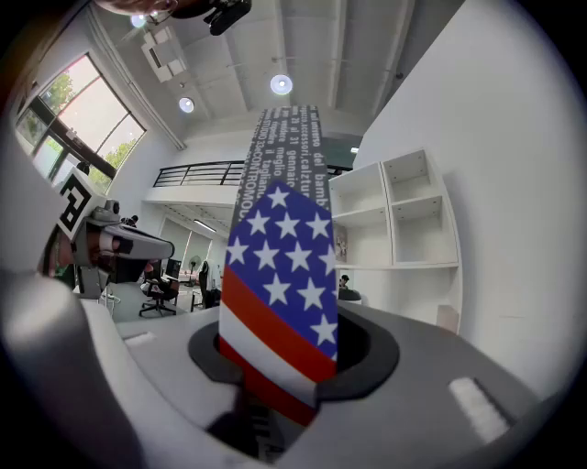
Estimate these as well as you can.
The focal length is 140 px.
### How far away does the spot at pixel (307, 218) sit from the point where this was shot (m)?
0.06 metres

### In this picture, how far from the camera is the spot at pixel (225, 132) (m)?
3.60 metres

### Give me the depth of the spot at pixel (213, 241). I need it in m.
7.18 metres

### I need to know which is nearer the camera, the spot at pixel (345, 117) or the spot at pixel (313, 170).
the spot at pixel (313, 170)

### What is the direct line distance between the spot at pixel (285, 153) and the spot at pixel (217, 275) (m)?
2.08 metres

